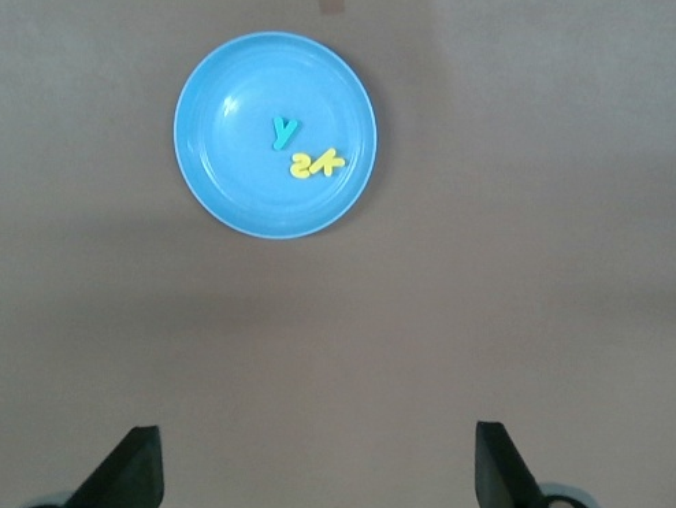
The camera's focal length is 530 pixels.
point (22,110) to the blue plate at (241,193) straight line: 240 mm
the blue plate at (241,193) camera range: 544 mm
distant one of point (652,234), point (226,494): point (226,494)
